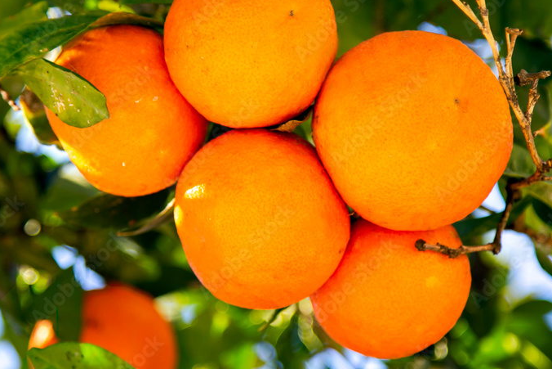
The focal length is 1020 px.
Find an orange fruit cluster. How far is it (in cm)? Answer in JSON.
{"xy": [273, 178], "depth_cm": 38.6}
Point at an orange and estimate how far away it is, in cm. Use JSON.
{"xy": [413, 130], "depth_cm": 37.2}
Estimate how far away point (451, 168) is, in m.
0.373
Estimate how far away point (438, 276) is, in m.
0.400
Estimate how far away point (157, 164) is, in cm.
41.3
